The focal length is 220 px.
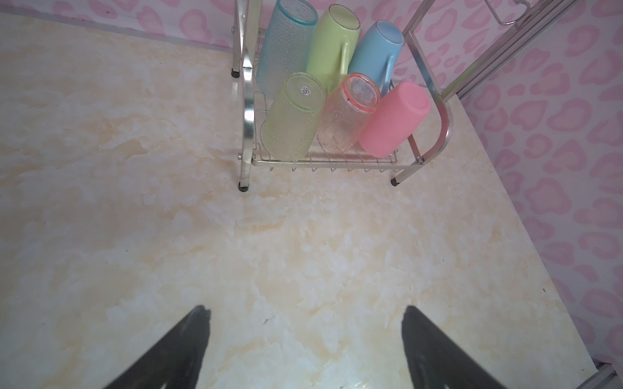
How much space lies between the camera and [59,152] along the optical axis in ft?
0.932

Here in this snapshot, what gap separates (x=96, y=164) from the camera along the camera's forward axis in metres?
0.292

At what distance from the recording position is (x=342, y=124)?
32.1cm

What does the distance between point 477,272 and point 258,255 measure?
44.6 centimetres

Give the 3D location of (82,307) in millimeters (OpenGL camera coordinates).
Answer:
(-241, -116, -237)

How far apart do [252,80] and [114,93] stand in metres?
0.260

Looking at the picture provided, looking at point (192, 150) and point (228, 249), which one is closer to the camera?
point (228, 249)

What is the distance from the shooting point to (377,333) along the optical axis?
13.04 inches

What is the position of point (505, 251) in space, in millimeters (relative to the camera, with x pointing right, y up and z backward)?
(460, -122, -494)

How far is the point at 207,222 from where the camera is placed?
31.2cm

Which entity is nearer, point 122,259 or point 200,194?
point 122,259

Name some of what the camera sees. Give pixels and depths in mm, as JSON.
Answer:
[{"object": "pale blue tumbler", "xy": [286, 44], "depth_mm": 294}]

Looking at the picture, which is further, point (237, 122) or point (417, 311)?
point (237, 122)

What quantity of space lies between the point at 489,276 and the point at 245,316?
0.492 m

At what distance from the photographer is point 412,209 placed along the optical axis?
1.474 ft

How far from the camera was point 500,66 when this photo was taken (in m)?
0.633

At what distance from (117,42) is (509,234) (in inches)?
35.15

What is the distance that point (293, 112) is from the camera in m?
0.257
